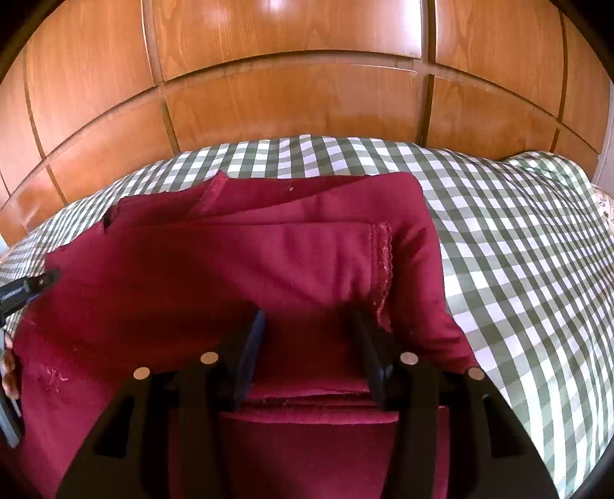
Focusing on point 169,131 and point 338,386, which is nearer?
point 338,386

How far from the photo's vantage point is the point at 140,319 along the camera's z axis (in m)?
0.112

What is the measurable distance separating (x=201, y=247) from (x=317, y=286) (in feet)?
0.243

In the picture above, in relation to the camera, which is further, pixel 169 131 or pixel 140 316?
pixel 169 131

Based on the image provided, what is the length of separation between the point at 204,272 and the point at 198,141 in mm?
280

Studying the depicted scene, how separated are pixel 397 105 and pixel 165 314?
372 mm

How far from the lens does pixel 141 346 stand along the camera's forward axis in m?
0.104

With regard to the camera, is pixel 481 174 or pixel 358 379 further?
pixel 481 174

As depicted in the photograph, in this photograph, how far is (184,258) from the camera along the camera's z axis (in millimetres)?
131

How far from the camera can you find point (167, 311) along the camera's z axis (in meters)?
0.114

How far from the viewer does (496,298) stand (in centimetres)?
12.4

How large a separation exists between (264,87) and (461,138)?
329 mm

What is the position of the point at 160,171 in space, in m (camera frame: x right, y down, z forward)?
(-0.208, -0.128, 0.276)

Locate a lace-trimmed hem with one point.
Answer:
[382,253]

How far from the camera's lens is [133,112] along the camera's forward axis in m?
0.241

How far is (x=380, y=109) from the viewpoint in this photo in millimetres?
277

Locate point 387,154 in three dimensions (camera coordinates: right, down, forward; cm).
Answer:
(9.7, -12.0, 23.5)

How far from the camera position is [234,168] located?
0.251m
